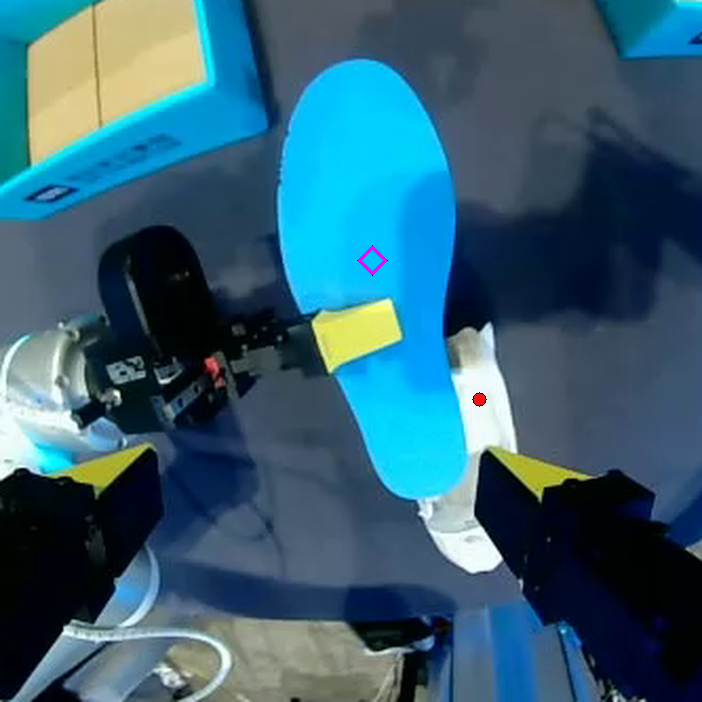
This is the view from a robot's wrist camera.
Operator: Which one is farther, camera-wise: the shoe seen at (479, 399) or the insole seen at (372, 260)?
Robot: the shoe
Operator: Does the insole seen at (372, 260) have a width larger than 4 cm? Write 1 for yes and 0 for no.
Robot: 1
